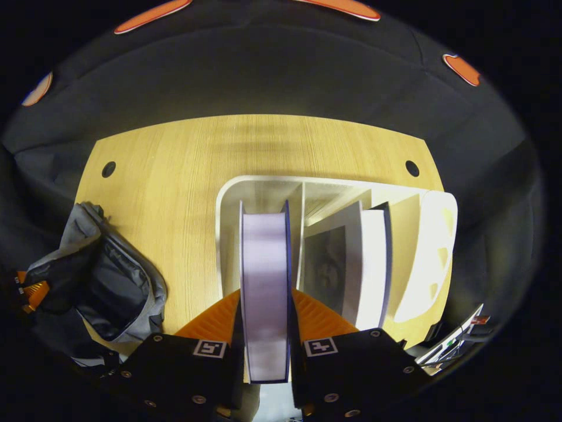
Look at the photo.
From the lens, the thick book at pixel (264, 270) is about 12.3 cm away.
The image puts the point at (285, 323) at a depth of 11.1 cm.
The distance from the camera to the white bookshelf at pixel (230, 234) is 21.8 cm.
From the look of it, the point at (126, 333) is 20.3 cm from the camera.
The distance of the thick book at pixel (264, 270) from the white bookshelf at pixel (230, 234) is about 10.8 cm.
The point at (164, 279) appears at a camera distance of 30.9 cm.
